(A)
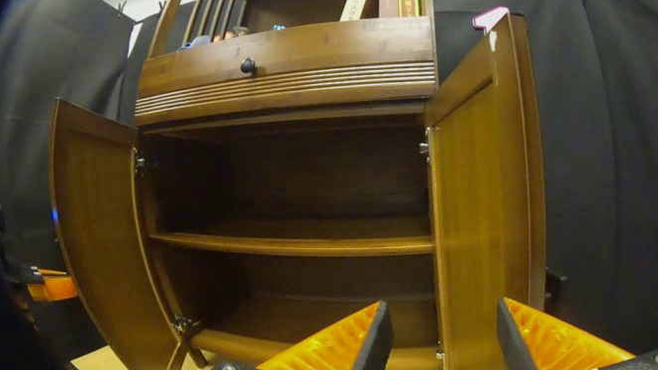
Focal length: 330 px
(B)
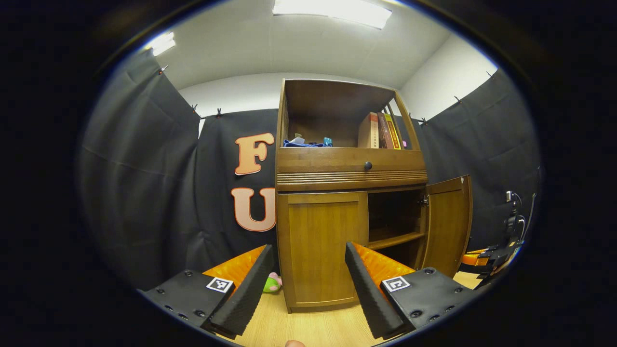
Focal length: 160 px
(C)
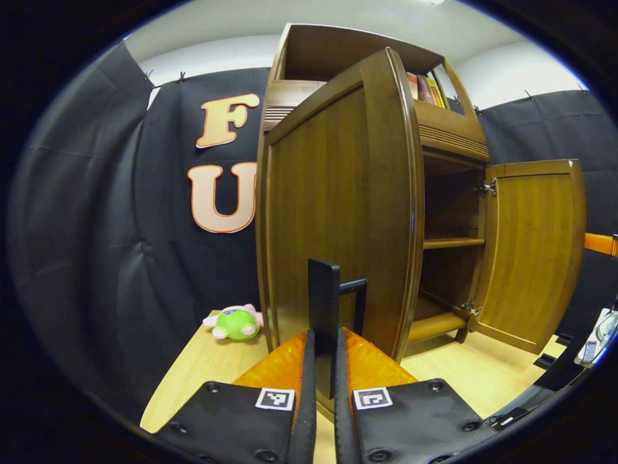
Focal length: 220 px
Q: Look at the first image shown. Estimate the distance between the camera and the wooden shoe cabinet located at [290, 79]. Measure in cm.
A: 45.8 cm
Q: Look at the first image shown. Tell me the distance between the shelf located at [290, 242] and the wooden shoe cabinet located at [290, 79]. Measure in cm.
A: 30.2 cm
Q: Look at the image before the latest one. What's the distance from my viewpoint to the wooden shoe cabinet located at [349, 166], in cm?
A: 45.6 cm
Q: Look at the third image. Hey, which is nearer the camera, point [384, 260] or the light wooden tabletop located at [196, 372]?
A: point [384, 260]
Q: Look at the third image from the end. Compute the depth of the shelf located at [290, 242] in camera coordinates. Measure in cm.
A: 54.5 cm
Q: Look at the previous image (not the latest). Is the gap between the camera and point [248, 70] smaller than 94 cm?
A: nope
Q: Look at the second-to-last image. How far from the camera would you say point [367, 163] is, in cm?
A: 45.0 cm
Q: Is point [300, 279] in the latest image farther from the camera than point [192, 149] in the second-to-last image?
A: nope
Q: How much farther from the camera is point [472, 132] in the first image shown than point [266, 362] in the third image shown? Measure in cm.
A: 13.2 cm
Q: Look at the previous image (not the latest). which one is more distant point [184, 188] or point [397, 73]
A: point [397, 73]
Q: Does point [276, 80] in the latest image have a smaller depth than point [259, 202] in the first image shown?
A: yep
